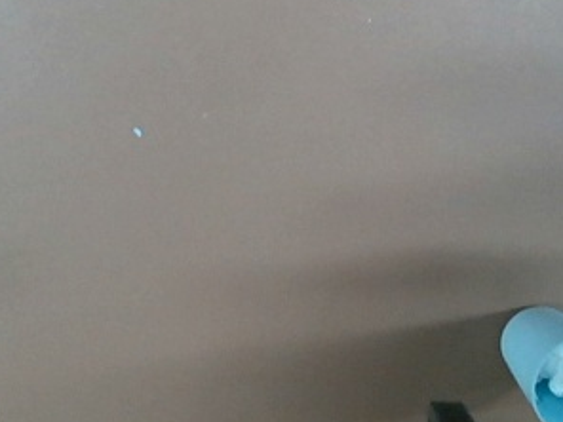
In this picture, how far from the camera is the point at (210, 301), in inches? Approximately 22.1 inches.
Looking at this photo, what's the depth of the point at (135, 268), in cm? Approximately 55.0 centimeters.
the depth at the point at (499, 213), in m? Approximately 0.565 meters.
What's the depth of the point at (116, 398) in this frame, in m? Approximately 0.571 meters.
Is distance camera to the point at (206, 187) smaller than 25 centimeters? No.
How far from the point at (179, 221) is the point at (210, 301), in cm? Approximately 6.6 centimeters.
